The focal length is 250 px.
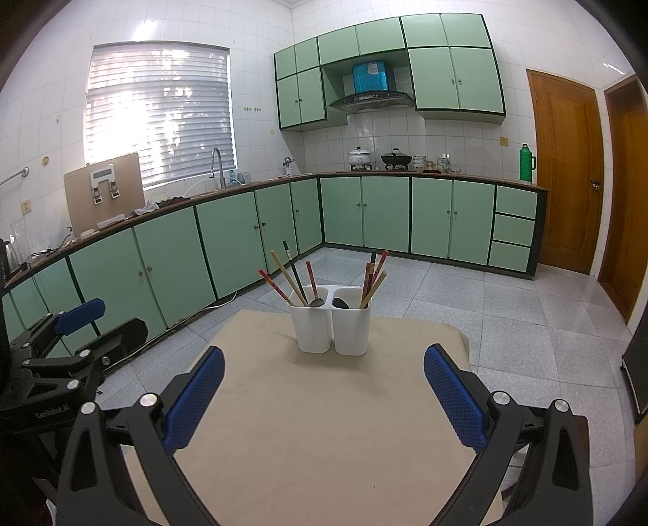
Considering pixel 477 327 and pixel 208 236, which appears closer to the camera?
pixel 477 327

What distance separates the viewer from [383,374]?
0.417 meters

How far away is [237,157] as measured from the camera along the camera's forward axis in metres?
2.121

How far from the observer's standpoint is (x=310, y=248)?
8.128ft

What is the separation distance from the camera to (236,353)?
49.7 centimetres

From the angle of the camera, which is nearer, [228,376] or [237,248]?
[228,376]

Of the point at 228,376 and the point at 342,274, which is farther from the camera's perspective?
the point at 342,274

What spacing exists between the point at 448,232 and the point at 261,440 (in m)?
2.046

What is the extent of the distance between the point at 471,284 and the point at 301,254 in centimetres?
155.3

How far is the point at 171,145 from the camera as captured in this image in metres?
1.530

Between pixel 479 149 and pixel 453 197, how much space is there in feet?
2.448

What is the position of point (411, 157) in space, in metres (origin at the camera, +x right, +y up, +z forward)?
(0.819, 1.113, 2.052)

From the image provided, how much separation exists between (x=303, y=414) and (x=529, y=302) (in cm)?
179.0

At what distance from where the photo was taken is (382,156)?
7.058 feet

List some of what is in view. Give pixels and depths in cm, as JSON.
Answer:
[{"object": "dark spoon bowl", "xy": [340, 304], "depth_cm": 43.6}, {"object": "beige table", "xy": [324, 425], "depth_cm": 33.2}, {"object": "white two-compartment utensil holder", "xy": [331, 326], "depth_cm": 46.8}]

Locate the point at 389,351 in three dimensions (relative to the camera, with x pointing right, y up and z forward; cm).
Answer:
(13.0, -15.3, 47.1)

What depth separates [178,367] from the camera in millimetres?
1101

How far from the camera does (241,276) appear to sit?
1.788 meters
